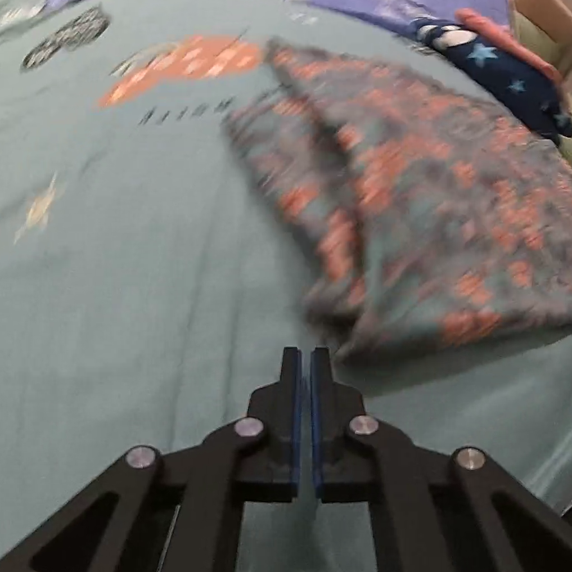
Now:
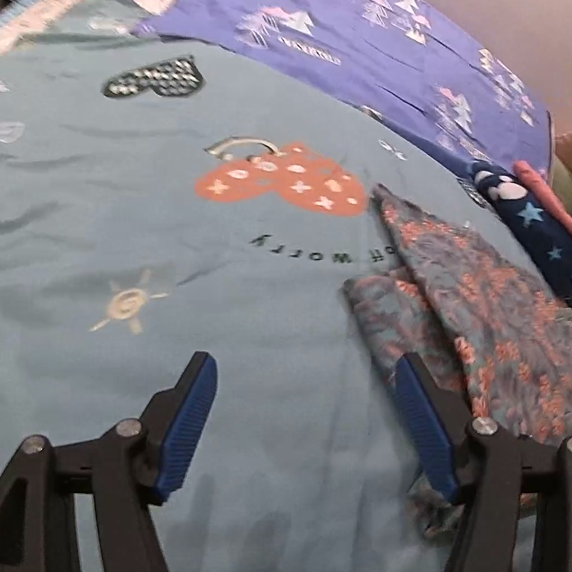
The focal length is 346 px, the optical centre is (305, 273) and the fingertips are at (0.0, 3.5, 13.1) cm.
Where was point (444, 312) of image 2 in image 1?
[327, 114]
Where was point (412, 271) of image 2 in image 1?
[298, 93]
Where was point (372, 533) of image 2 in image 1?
[251, 359]
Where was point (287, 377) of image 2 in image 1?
[163, 214]
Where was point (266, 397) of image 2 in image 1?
[144, 238]
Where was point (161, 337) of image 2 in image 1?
[63, 221]
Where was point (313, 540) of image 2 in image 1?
[182, 370]
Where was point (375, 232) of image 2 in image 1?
[269, 77]
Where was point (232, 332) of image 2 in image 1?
[118, 194]
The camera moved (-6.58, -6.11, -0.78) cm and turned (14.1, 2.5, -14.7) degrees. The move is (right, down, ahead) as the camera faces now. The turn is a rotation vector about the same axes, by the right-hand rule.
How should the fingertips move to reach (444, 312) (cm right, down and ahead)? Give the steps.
Same point in image 1: (327, 114)
Lens distortion: large, but it mostly cancels out here
Without the rotation = (327, 114) rotated by (-14.1, -2.5, 14.7) degrees = (337, 216)
Shift in x = 337 - 444 = -107 px
Pixels from centre = 337 - 305 = 32 px
Depth = (focal length * move right - pixels from centre * move ahead) / shift = (346 * (-6.58) - 32 * (-0.78)) / (-107) = (-2276.68 - (-24.96)) / (-107) = -2251.72 / (-107) = 21.0 cm
Right of the camera ≈ 9.0 cm
Down from the camera ≈ 2.6 cm
From the fingertips = (right, down, depth) - fingertips = (9.0, 2.6, 21.0) - (0.0, 3.5, 13.1) = (9.0, -0.9, 7.9) cm
Between the fingers? no
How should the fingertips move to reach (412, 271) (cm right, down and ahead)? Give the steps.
Same point in image 1: (298, 93)
Lens distortion: large, but it mostly cancels out here
Without the rotation = (298, 93) rotated by (-14.1, -2.5, 14.7) degrees = (316, 192)
Shift in x = 316 - 412 = -96 px
Pixels from centre = 316 - 305 = 11 px
Depth = (focal length * move right - pixels from centre * move ahead) / shift = (346 * (-6.58) - 11 * (-0.78)) / (-96) = (-2276.68 - (-8.58)) / (-96) = -2268.1 / (-96) = 23.6 cm
Right of the camera ≈ 7.5 cm
Down from the camera ≈ -0.1 cm
From the fingertips = (right, down, depth) - fingertips = (7.5, -0.1, 23.6) - (0.0, 3.5, 13.1) = (7.5, -3.6, 10.5) cm
Between the fingers? no
